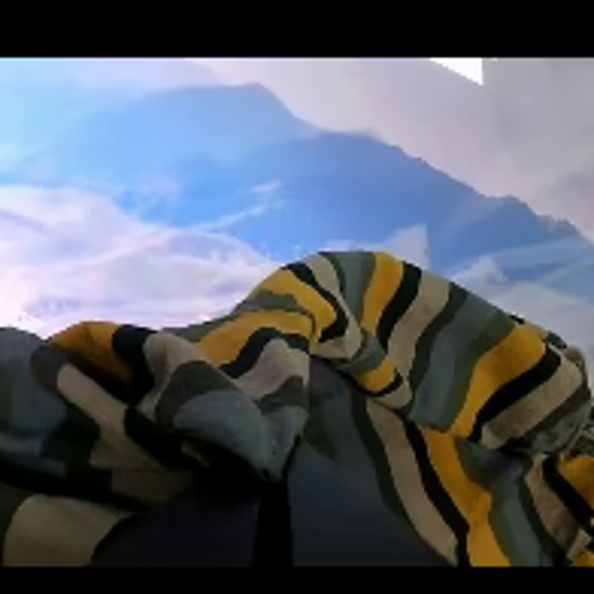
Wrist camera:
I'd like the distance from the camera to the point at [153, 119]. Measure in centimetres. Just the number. 44
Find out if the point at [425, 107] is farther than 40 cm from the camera Yes.
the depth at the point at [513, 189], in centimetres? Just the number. 63
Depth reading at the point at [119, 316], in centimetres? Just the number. 39
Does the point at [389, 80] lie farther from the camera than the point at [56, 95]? Yes.
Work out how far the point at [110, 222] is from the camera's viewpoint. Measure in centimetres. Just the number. 40
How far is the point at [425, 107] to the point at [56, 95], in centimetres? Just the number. 30
